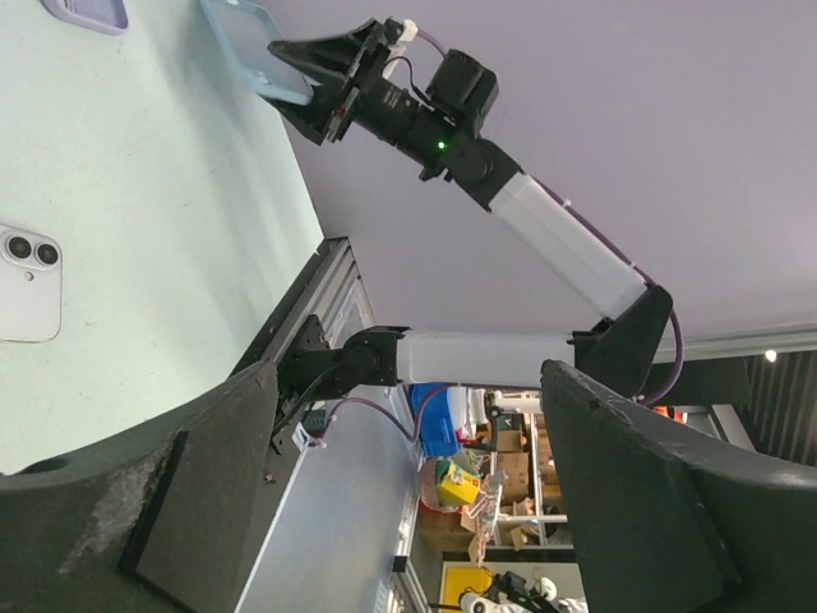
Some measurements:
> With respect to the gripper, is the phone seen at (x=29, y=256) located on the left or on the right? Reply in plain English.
Relative to my fingers, the phone seen at (x=29, y=256) is on my left.
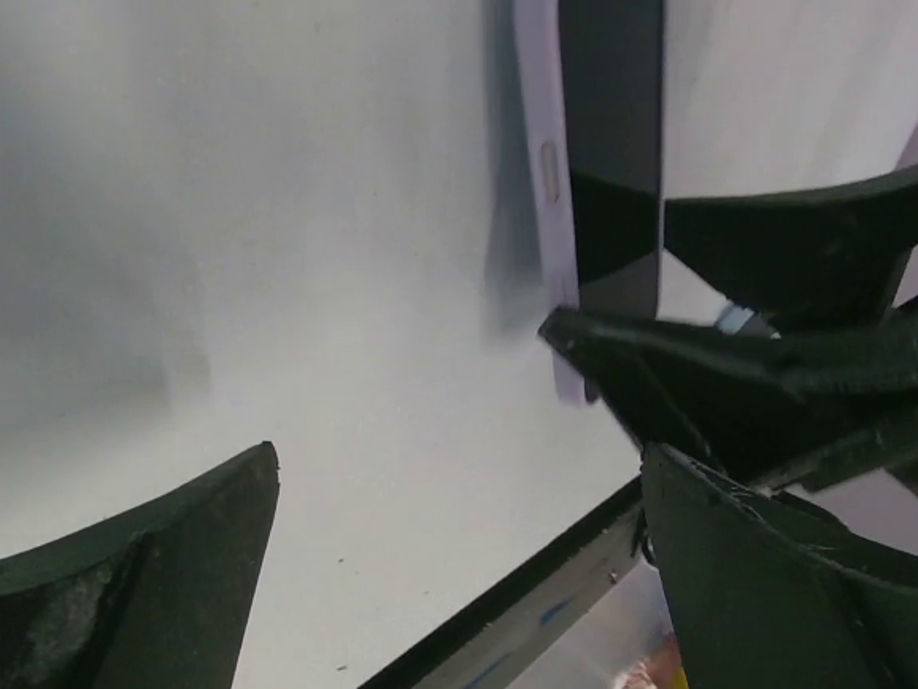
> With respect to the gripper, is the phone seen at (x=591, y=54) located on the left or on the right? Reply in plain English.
Relative to my fingers, the phone seen at (x=591, y=54) is on my right.
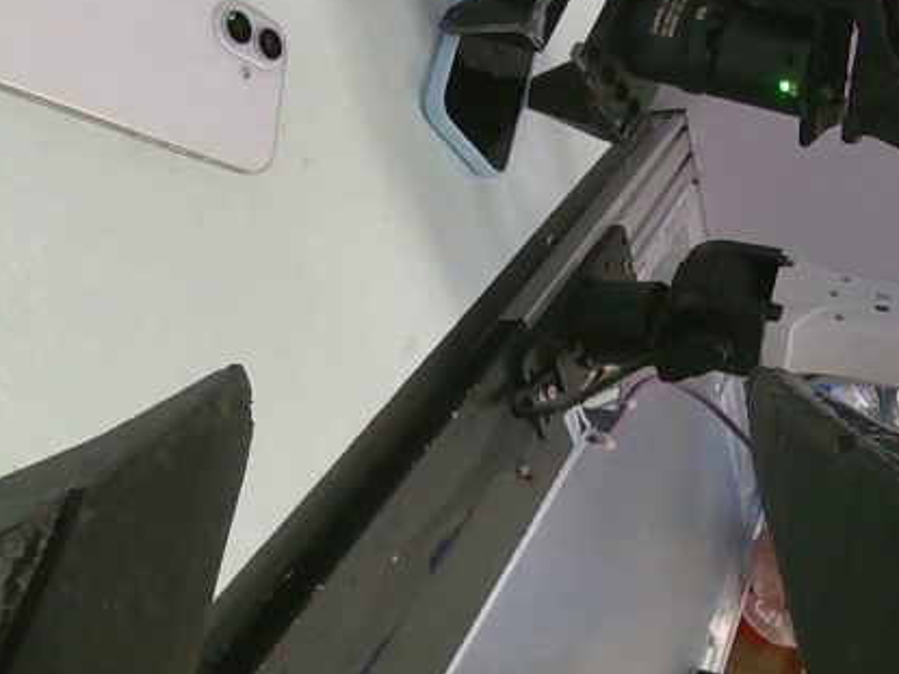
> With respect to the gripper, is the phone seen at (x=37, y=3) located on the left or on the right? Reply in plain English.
Relative to my fingers, the phone seen at (x=37, y=3) is on my left.
